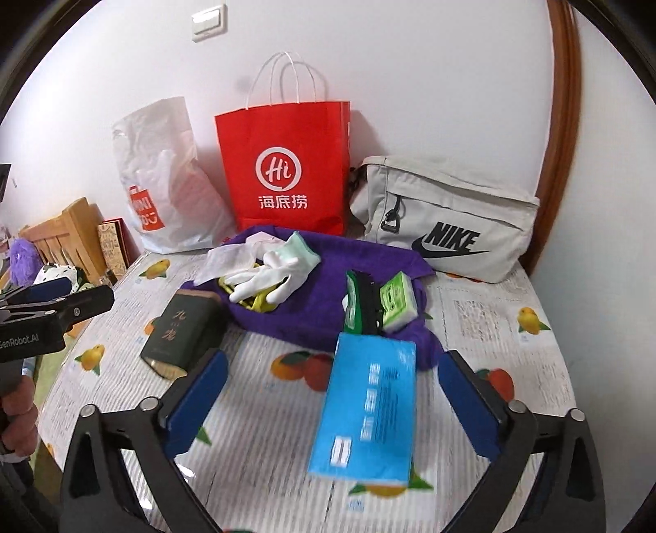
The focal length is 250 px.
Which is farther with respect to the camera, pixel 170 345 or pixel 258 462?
pixel 170 345

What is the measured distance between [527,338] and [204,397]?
1.446 ft

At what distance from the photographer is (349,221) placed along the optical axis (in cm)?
52.1

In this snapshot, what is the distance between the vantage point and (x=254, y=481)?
191mm

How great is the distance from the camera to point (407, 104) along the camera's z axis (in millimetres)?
406

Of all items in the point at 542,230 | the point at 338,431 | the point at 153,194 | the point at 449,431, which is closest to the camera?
the point at 338,431

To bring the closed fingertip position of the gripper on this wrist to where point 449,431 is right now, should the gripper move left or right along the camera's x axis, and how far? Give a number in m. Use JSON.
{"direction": "right", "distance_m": 0.132}

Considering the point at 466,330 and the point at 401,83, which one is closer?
the point at 466,330

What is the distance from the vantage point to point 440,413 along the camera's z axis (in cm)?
24.9

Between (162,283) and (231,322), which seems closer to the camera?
(231,322)

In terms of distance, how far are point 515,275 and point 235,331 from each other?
544 mm

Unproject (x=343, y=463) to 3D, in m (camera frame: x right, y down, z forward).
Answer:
(0.009, 0.154, 0.170)

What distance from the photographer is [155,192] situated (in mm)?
359

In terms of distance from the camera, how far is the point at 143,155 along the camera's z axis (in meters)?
0.32

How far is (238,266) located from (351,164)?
31.8 centimetres

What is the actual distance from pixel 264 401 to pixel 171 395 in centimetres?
22.6

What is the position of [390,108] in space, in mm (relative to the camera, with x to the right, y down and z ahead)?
(115, -343, 417)

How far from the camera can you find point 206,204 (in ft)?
1.46

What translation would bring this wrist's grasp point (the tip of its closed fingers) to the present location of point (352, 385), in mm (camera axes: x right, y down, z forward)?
(17, 66, 98)

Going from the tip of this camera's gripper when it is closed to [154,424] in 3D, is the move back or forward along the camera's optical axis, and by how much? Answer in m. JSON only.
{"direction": "back", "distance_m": 0.074}

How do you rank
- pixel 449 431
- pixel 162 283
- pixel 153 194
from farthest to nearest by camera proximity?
pixel 162 283 > pixel 153 194 > pixel 449 431

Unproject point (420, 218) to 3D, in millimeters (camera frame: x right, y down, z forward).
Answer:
(143, -99, 391)

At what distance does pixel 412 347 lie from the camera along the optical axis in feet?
0.85

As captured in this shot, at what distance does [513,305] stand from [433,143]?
363 millimetres

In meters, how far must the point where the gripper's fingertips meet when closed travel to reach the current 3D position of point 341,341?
0.14

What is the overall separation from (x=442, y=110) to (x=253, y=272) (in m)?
0.48

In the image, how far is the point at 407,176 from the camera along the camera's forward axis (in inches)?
14.77
